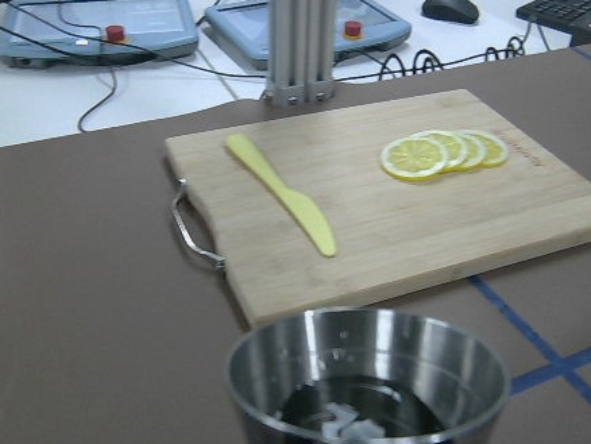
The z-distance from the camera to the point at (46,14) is 40.0 inches.
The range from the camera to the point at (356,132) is 23.2 inches.
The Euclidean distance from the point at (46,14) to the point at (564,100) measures 31.2 inches.
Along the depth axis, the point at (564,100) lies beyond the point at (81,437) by 13.9 inches.
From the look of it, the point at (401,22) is 41.7 inches from the camera.
